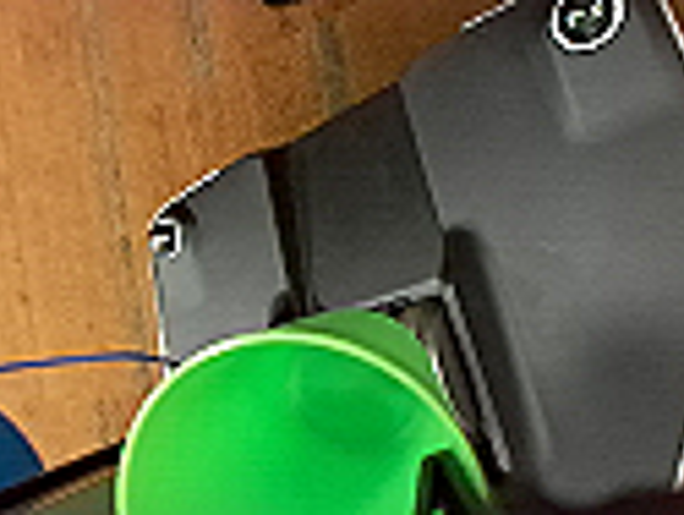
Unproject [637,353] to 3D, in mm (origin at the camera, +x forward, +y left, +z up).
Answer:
(368, -230, -75)

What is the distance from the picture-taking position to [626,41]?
1.236 feet

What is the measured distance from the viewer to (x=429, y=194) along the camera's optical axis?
49.7 centimetres

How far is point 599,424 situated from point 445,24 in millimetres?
610

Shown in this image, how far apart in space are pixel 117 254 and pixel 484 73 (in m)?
0.987

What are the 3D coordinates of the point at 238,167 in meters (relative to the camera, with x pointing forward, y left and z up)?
(0.624, 0.127, 0.112)

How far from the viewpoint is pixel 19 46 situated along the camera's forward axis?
1355 mm

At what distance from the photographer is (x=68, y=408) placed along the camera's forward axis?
1.306 metres

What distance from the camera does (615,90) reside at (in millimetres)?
382

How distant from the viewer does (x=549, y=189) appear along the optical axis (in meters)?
0.407

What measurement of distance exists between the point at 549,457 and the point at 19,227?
1448 mm

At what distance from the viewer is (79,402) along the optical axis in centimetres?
127.9

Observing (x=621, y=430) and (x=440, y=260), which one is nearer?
(x=621, y=430)

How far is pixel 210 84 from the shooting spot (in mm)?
1002

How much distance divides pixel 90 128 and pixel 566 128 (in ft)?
3.727

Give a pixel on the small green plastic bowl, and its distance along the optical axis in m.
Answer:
(298, 424), 0.188 m

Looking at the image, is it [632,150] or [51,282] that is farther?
[51,282]

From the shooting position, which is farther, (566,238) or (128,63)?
(128,63)
